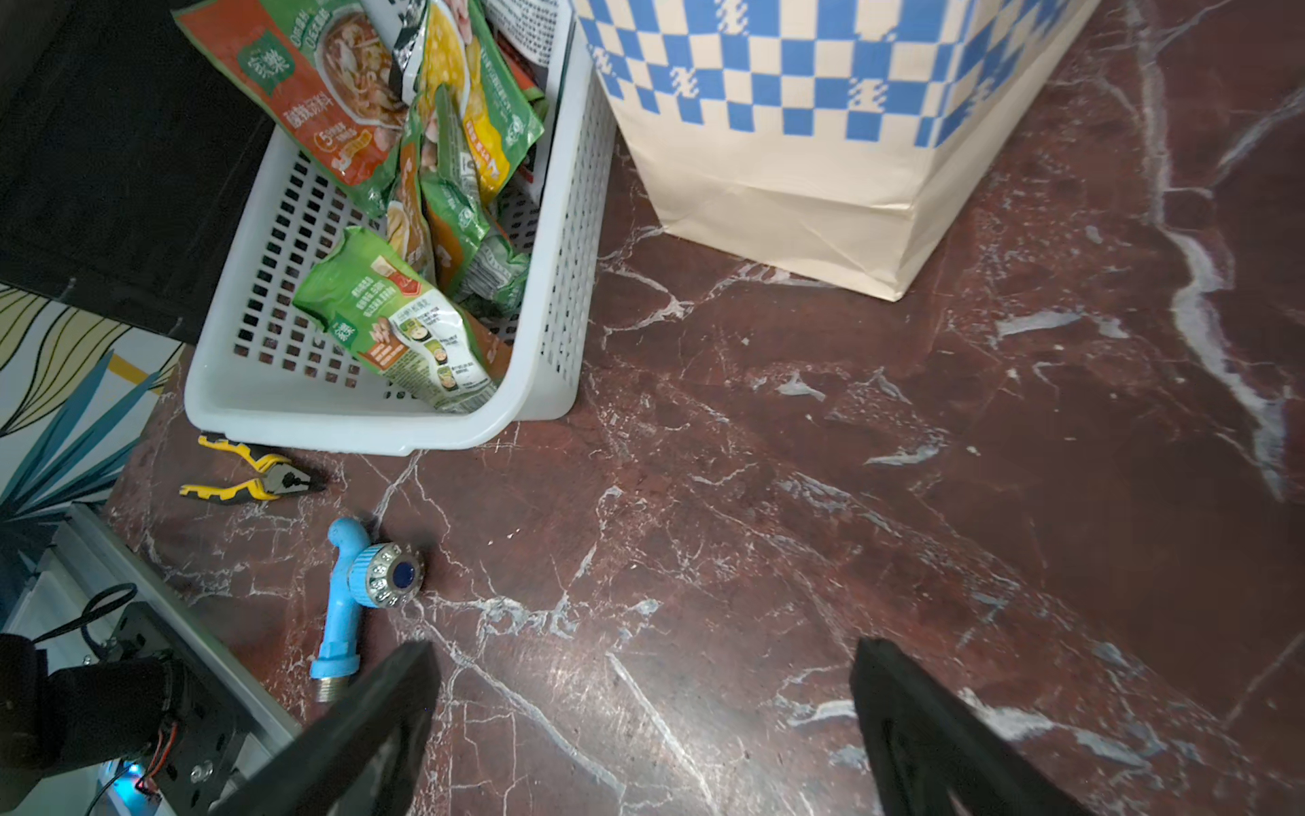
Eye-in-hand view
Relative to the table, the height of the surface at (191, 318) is 56 mm.
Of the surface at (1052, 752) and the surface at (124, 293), the surface at (124, 293) is higher.
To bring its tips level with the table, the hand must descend 161 mm.
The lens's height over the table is 260 mm.
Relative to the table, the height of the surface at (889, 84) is 125 mm.
